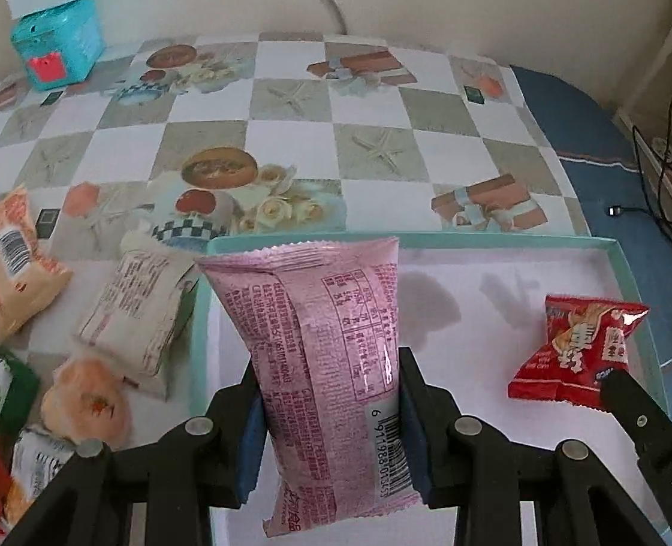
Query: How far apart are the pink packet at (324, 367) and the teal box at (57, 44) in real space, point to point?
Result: It's about 371 millimeters.
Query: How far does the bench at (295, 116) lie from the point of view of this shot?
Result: 273 millimeters from the camera.
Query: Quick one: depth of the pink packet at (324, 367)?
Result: Maybe 95 millimeters.
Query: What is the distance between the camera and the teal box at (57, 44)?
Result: The depth is 219 millimeters.
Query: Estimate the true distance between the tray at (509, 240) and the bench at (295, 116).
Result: Close to 186 millimeters.
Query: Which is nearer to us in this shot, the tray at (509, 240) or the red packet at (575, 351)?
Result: I'd say the red packet.
